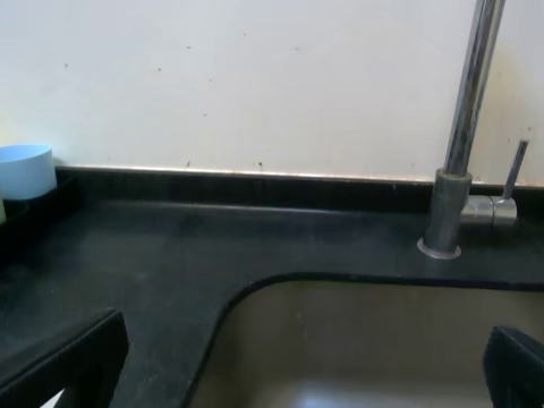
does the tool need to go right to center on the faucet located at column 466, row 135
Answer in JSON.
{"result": true}
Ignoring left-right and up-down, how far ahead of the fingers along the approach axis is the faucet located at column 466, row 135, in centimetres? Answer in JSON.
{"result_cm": 29.6}
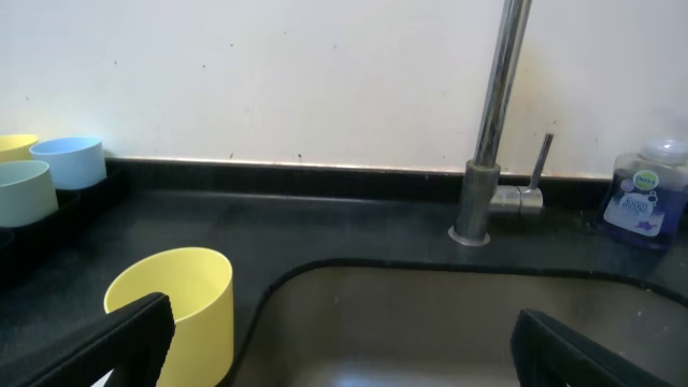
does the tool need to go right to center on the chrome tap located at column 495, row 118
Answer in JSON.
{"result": true}
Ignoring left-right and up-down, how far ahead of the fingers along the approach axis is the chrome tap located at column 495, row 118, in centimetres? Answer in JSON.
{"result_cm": 29.7}
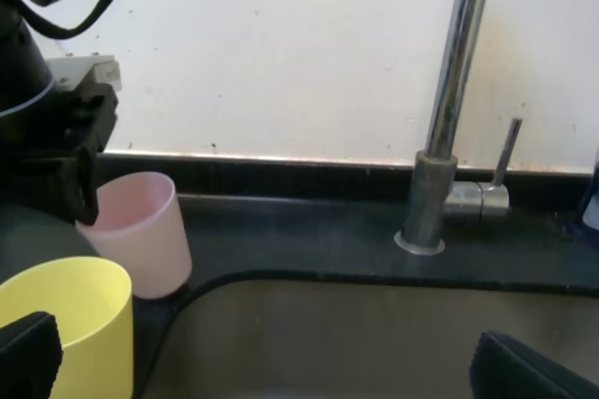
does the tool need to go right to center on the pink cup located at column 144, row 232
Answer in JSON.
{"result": false}
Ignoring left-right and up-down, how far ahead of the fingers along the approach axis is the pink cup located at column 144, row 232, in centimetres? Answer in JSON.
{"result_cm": 17.5}
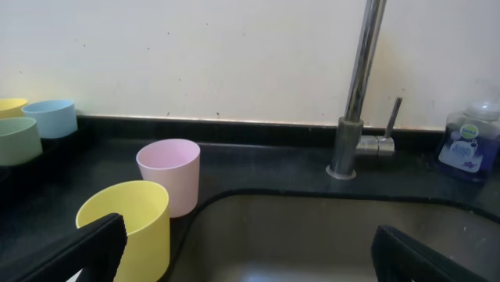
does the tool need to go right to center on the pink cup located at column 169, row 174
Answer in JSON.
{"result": false}
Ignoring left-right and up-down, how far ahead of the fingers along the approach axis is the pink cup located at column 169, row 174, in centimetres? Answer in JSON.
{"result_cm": 17.0}
